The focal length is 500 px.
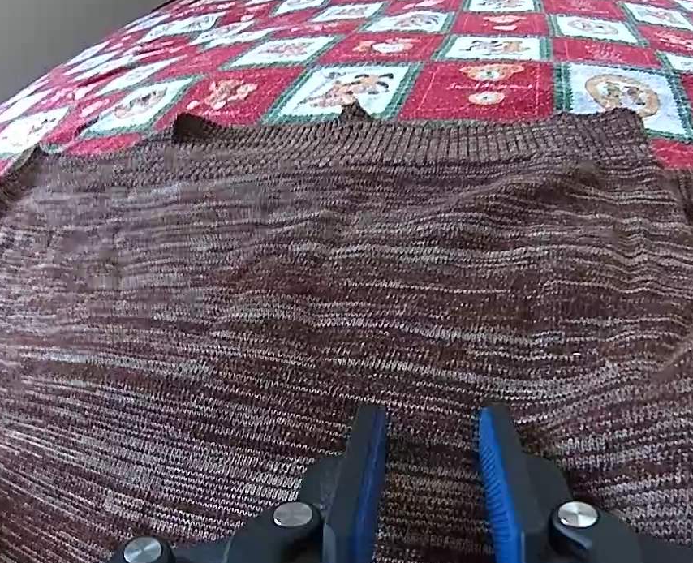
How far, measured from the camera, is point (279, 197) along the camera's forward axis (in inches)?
8.12

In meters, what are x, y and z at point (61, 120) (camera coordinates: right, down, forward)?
(-0.308, -0.166, 0.447)

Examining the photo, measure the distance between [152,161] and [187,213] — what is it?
0.260 ft

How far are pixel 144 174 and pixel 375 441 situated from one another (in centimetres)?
22.2

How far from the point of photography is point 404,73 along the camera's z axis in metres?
0.33

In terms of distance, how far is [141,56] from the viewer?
595 millimetres

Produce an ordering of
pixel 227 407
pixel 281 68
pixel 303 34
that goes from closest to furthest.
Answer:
pixel 227 407 < pixel 281 68 < pixel 303 34

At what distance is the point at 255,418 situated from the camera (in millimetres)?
132

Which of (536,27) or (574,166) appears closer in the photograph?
(574,166)

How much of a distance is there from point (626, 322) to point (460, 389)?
49 mm

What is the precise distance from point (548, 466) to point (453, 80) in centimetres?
28.2

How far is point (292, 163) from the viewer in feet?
0.73

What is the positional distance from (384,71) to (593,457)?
313 mm

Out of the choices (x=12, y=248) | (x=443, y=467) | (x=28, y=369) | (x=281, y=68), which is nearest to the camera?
(x=443, y=467)

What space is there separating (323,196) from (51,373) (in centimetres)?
12.8

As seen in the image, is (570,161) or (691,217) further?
(570,161)

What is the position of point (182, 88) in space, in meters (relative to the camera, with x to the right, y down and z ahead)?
(-0.146, -0.164, 0.394)

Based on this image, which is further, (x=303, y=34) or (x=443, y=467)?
(x=303, y=34)

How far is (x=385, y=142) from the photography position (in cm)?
21.8

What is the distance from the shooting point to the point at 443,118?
0.27 m

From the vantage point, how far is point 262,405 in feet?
0.44

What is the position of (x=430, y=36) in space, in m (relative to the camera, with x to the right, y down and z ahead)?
(0.067, -0.216, 0.400)

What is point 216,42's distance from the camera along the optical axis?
0.52m
